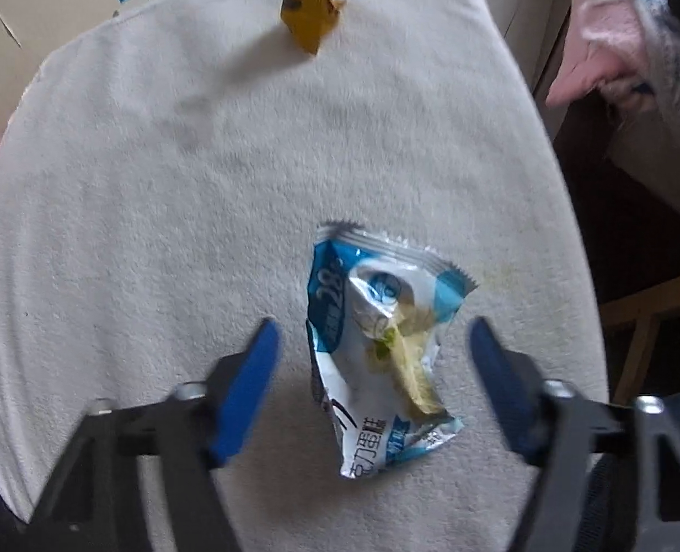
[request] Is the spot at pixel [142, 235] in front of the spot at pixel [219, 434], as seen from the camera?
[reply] no
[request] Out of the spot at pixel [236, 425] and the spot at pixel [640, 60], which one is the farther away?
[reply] the spot at pixel [640, 60]
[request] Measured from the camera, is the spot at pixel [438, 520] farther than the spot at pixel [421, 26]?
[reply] no
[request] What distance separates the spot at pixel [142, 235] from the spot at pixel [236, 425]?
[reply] ~14.0 cm
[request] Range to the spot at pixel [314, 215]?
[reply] ~16.2 cm
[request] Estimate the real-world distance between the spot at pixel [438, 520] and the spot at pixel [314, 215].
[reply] ~15.8 cm
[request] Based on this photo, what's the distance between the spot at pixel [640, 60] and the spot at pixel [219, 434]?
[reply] ~32.5 cm
